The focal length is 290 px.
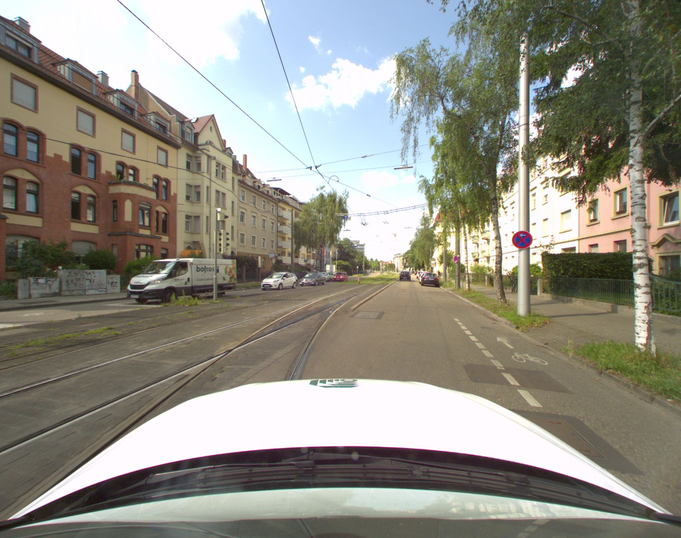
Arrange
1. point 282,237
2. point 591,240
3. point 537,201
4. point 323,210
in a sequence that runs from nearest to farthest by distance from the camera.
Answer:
point 591,240
point 537,201
point 323,210
point 282,237

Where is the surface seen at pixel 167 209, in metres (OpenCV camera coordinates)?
(-17.84, -6.04, 29.43)

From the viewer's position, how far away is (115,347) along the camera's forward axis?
549cm

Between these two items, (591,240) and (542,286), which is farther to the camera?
(591,240)

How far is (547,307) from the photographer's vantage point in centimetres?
1235

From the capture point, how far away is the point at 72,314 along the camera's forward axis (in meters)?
10.0

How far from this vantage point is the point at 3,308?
11.2 m

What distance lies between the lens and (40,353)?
5086mm

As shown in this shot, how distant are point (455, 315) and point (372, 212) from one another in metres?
16.7

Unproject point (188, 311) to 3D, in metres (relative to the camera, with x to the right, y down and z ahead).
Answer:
(-5.39, 1.49, 10.16)

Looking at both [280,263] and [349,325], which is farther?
[280,263]

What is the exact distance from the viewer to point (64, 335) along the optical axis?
6.52 m

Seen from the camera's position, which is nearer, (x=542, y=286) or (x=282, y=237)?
(x=542, y=286)

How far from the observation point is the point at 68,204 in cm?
2065

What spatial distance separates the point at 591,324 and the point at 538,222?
1101 inches

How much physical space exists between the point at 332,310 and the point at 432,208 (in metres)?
14.6

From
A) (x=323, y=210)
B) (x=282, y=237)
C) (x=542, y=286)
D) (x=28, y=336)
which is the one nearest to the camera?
(x=28, y=336)

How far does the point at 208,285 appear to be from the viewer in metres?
16.0

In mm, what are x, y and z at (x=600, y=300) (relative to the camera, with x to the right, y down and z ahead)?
(9954, 1191, 11723)

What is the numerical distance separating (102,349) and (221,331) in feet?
7.62

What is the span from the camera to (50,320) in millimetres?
8764

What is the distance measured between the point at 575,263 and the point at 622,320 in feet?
25.0

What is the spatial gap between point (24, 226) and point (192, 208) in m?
15.4
